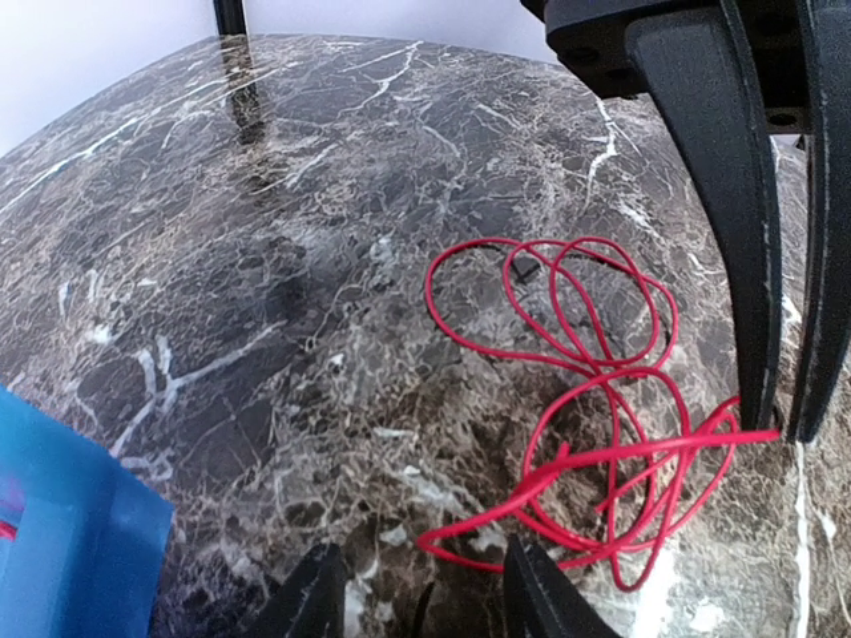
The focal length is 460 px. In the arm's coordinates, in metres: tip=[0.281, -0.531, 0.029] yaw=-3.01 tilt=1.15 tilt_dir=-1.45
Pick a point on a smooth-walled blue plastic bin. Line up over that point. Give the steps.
Smooth-walled blue plastic bin: pixel (81, 565)
Spot straight below the gripper: (424, 573)
Offset right in the image ≈ -0.058 m
Offset up in the image ≈ -0.016 m
Image right, in the arm's axes = (cos(yaw), sin(yaw)) = (cos(-3.01), sin(-3.01)) = (-0.991, -0.131)
Image up, in the arm's axes = (-sin(yaw), cos(yaw)) = (0.131, -0.991)
Move = offset right × image right + offset up × image up = -0.058 × (-0.991, -0.131) + (-0.016) × (0.131, -0.991) = (0.055, 0.023) m
Target = tip + move = (0.281, -0.531) + (0.055, 0.023) = (0.336, -0.508) m
Length of the move = √(0.055² + 0.023²) = 0.060 m
Lined up before the move (within 0.02 m)? 0.060 ≥ 0.02, so no
